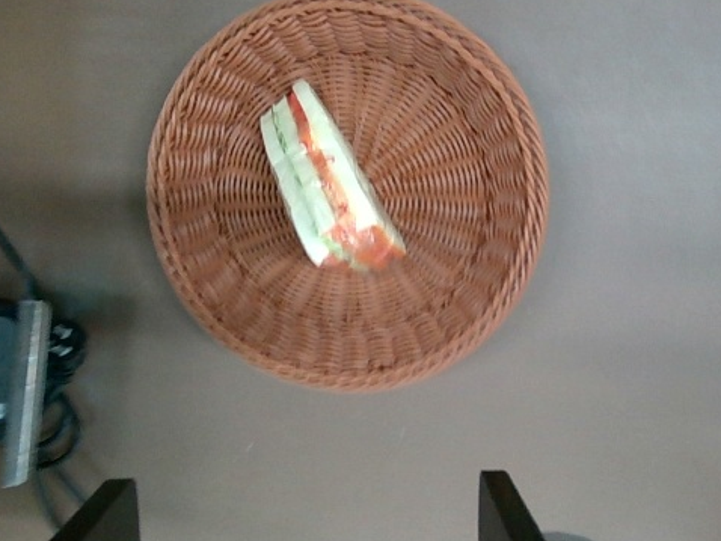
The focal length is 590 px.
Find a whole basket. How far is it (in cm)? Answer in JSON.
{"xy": [454, 284], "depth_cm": 47.9}
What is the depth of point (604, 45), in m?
0.455
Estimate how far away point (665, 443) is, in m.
0.530
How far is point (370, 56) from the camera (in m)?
0.444
